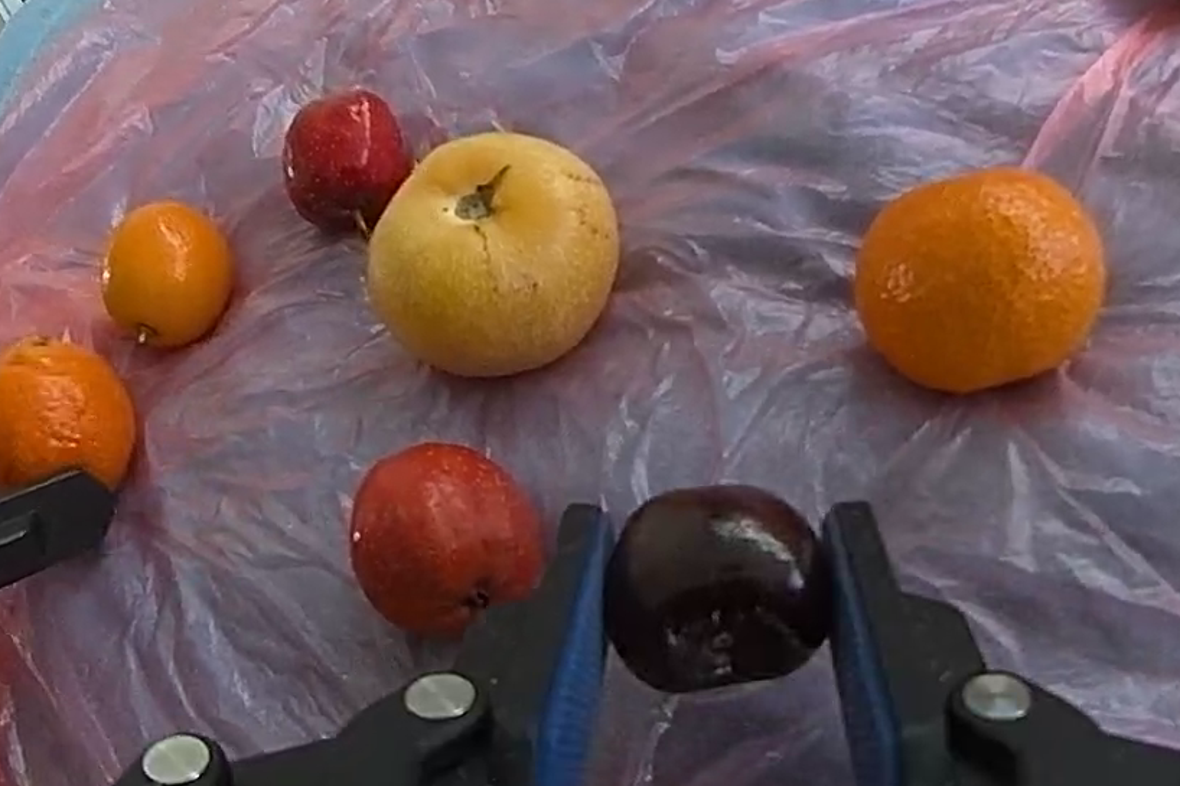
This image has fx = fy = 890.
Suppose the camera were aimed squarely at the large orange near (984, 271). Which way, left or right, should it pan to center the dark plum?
left

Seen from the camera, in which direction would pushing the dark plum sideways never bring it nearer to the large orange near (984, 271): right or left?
left

